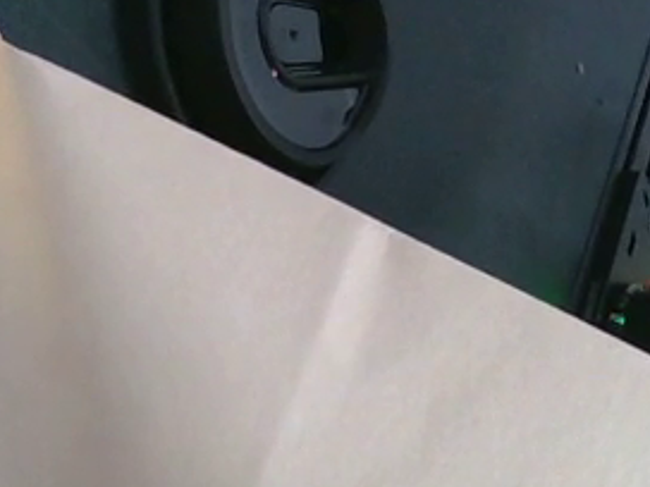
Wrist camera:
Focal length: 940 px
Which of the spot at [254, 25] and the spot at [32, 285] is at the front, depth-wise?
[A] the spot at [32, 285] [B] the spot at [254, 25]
A
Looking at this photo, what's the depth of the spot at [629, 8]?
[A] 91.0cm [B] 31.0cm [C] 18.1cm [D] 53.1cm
D
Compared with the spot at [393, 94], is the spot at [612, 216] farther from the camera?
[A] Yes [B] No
A
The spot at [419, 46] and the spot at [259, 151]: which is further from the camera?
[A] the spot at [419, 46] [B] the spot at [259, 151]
A
